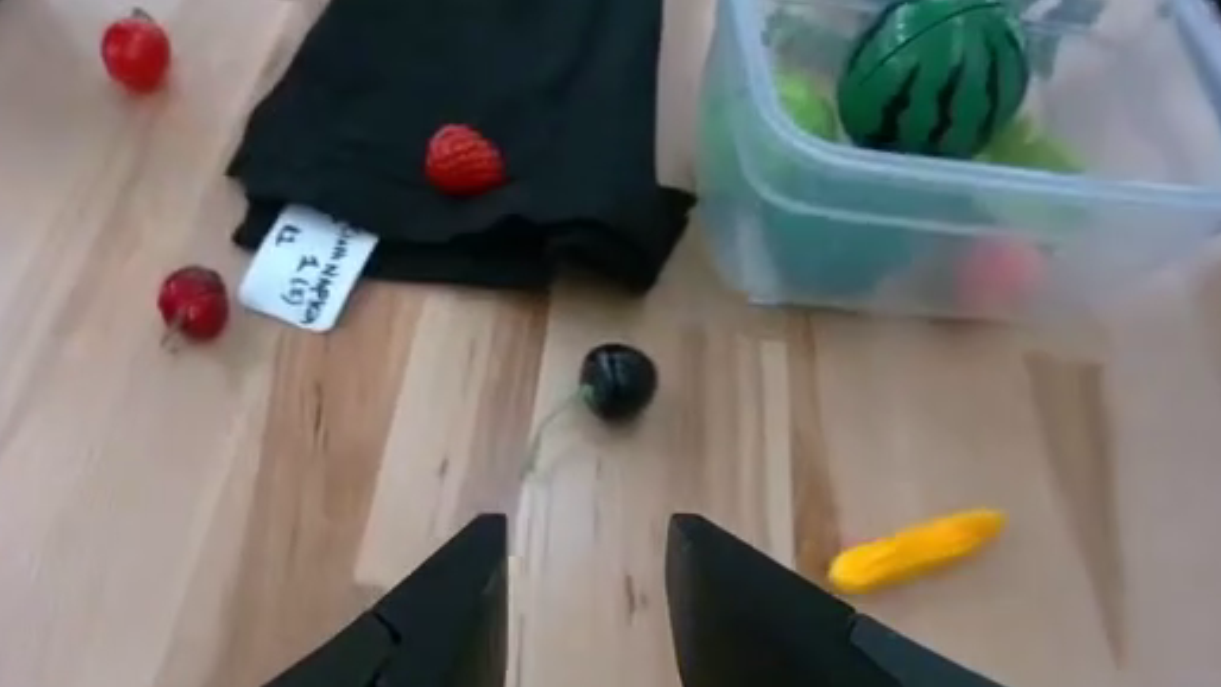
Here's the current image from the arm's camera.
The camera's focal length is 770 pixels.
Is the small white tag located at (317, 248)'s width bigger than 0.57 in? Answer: Yes
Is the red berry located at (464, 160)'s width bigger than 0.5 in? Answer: Yes
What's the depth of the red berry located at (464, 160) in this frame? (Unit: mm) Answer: 277 mm
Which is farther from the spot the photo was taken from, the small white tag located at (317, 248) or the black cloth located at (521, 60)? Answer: The black cloth
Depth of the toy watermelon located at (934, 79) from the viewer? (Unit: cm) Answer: 24.8 cm
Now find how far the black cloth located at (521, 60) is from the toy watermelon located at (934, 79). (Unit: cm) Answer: 15.9 cm
